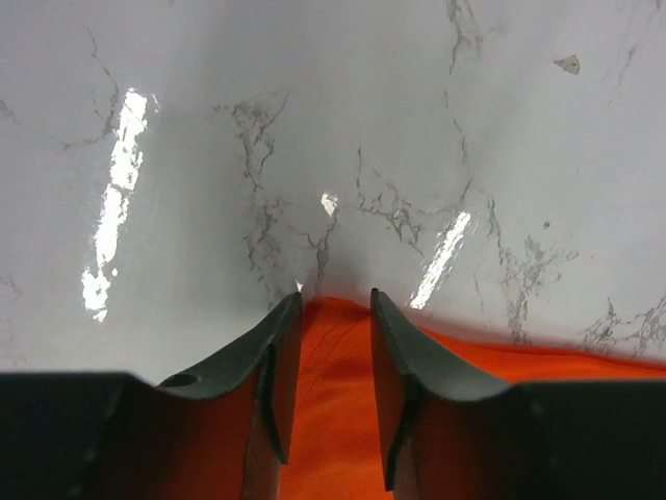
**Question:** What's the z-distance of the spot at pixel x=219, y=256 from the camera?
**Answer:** Close to 5.3 inches.

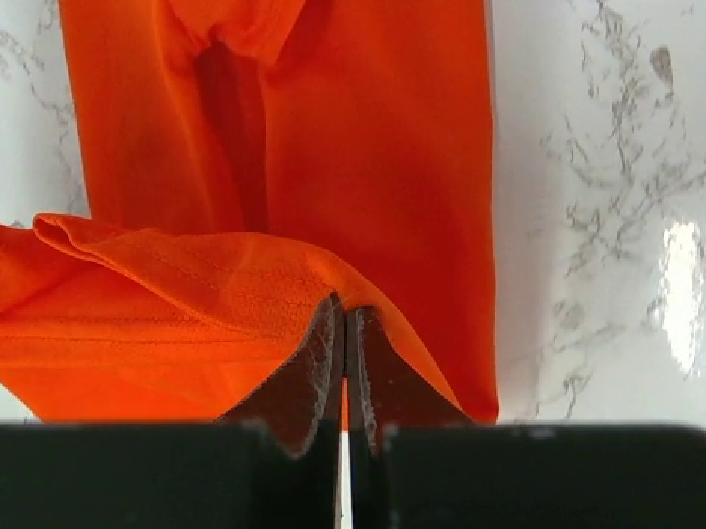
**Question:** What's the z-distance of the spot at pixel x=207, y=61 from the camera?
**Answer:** Close to 10.4 inches.

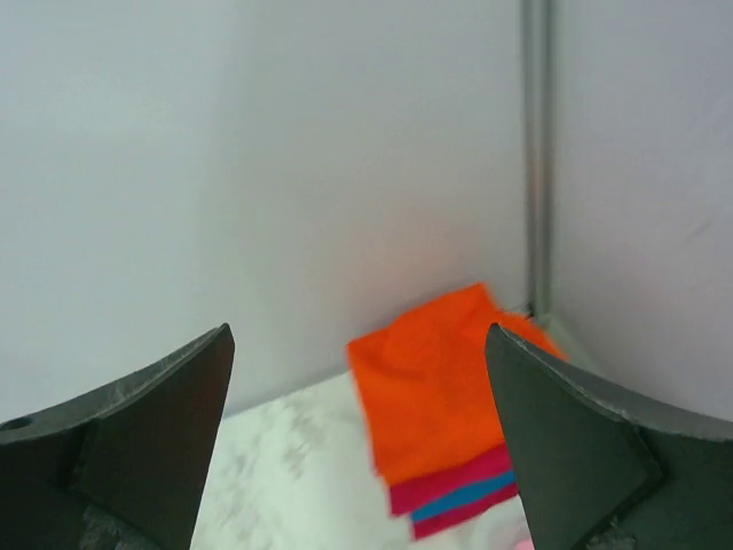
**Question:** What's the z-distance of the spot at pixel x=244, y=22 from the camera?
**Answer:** Close to 15.4 inches.

